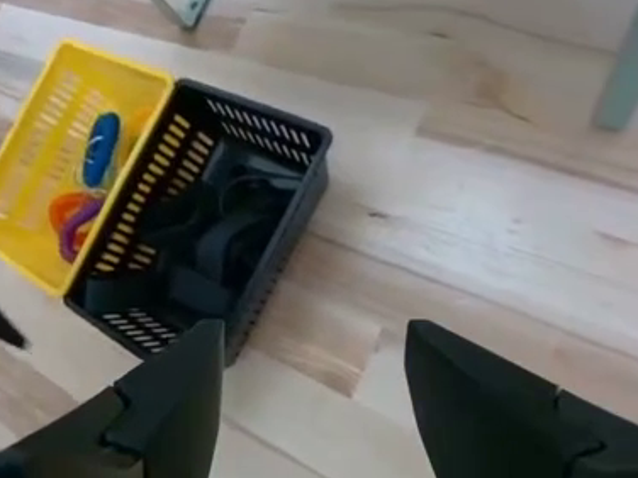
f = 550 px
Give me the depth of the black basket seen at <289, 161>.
Around 35.1 cm.
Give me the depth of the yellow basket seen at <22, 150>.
Around 37.4 cm.
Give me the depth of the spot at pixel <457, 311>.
Around 30.5 cm.
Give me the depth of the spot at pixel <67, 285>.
Around 31.7 cm.
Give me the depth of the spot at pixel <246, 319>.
Around 30.1 cm.
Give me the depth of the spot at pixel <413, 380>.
Around 10.4 cm.
